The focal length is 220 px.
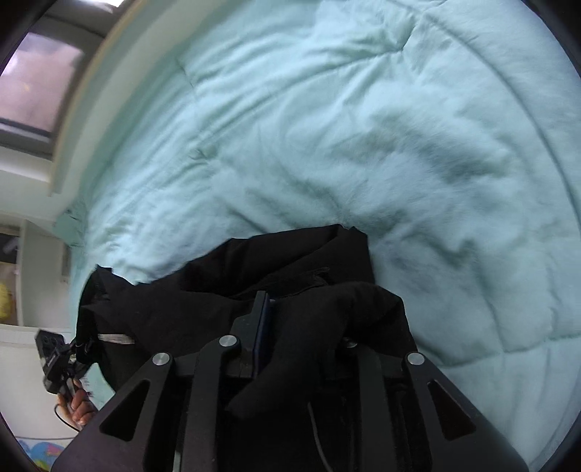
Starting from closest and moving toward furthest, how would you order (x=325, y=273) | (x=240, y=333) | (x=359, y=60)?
(x=240, y=333) < (x=325, y=273) < (x=359, y=60)

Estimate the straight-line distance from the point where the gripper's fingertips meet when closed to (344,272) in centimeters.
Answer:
5.5

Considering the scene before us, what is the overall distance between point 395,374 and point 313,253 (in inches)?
4.70

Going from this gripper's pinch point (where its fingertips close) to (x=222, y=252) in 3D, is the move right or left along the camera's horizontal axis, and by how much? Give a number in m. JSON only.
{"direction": "left", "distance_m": 0.065}

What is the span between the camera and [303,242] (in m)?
0.18

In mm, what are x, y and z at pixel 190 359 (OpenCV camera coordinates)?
(-37, 45, 70)

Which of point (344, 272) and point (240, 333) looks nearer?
point (240, 333)

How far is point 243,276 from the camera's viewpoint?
19.9 centimetres

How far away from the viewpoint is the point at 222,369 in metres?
0.06

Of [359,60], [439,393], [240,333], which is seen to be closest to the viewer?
[439,393]

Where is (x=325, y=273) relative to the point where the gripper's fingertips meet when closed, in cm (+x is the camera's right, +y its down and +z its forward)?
(2.7, -1.3, 3.4)

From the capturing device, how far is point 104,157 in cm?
60.0

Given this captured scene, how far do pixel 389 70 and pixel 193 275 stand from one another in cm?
33.9

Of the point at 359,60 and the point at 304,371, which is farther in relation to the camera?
the point at 359,60

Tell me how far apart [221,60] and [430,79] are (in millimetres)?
410

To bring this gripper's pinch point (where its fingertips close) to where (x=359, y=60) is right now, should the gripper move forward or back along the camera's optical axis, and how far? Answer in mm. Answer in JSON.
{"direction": "forward", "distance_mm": 98}

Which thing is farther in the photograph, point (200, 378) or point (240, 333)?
point (240, 333)

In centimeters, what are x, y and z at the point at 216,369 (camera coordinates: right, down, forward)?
(-2.3, 4.2, 6.3)

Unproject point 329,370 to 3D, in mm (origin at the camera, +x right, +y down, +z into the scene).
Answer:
(14, 44, 68)

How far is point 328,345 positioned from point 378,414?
33 mm

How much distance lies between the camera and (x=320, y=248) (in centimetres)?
17.5

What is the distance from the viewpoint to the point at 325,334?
7.6 centimetres

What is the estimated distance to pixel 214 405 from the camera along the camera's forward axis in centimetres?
4.8

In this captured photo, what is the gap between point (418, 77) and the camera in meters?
0.17

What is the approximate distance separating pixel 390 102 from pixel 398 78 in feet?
0.15

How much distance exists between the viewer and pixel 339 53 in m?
0.24

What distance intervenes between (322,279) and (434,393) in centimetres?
11.7
